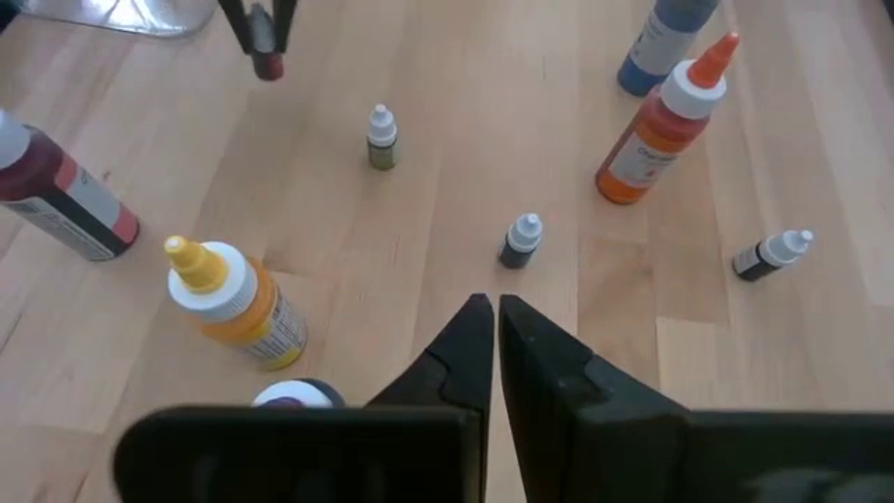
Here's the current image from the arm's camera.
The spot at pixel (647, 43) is 40 millimetres above the table.
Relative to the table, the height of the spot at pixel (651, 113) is 72 millimetres.
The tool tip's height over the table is 144 millimetres.
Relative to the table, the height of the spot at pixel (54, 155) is 70 millimetres.
